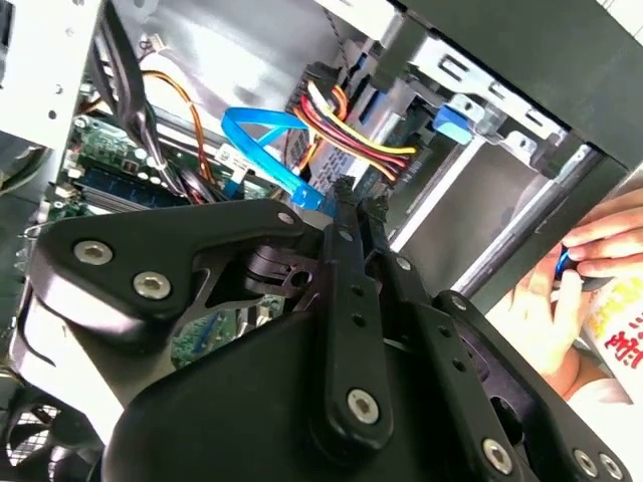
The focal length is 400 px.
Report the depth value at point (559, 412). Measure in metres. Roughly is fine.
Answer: 0.09 metres
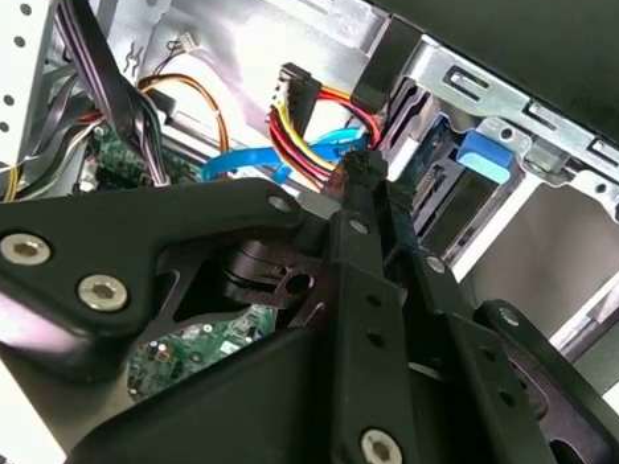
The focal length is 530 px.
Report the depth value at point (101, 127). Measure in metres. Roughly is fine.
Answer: 0.33 metres
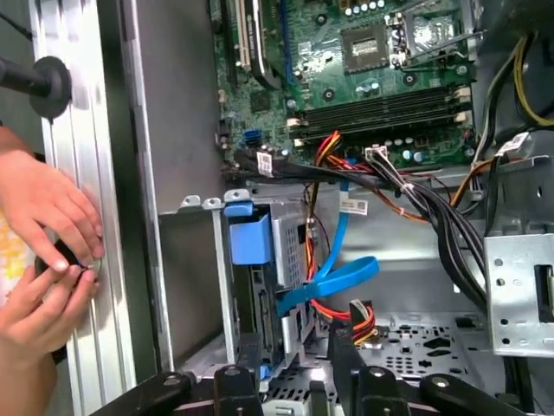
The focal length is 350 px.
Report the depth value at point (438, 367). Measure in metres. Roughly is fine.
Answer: 0.25 metres
